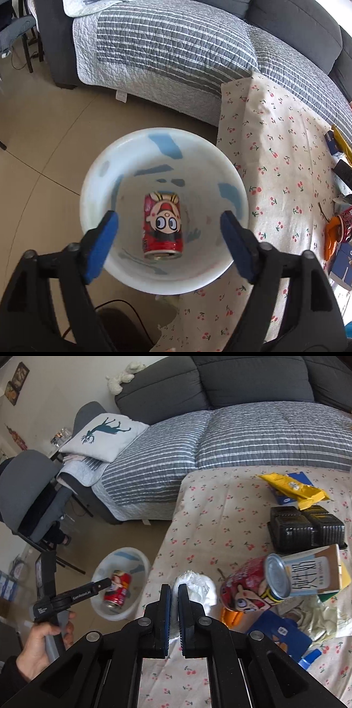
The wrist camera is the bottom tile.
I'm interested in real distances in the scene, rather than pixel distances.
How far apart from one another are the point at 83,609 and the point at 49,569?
75.3cm

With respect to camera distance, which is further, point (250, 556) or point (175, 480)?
point (175, 480)

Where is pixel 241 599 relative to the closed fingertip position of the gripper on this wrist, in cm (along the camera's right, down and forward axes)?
(7.4, 2.7, 4.1)

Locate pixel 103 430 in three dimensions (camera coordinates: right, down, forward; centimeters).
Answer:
(-35.8, -51.9, 67.3)

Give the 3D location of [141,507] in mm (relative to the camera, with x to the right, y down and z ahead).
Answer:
(-151, -109, 732)

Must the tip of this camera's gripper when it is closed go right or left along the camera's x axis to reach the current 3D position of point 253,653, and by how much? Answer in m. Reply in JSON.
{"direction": "right", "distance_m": 0.033}

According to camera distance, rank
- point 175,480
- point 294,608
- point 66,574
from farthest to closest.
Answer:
point 66,574 → point 175,480 → point 294,608

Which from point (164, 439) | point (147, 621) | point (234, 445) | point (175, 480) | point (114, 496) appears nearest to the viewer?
point (147, 621)

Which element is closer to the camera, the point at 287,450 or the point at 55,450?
the point at 287,450

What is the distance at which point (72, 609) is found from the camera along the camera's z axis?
810 millimetres

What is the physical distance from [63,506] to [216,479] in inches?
33.44

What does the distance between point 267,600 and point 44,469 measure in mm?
1047

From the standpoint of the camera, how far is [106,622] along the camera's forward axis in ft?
2.184

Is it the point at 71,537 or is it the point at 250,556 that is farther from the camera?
the point at 71,537

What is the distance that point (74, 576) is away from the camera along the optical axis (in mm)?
984

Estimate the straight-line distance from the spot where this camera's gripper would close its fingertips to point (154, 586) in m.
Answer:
0.195

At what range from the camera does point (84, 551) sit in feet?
3.601

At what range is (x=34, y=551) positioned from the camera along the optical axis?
1.806 m

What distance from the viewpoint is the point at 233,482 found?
1.194ft

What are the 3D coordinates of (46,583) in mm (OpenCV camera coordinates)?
(-205, 75, 196)

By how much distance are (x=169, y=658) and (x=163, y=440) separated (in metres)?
0.663

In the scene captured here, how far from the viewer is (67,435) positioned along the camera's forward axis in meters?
1.365

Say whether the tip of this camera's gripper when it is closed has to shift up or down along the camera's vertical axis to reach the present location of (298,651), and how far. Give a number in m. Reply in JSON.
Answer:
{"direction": "down", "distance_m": 0.077}

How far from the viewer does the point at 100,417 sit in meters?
0.723

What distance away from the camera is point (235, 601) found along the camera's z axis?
0.575 feet

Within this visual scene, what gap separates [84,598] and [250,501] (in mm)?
359

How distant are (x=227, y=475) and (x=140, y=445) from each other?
0.463 meters
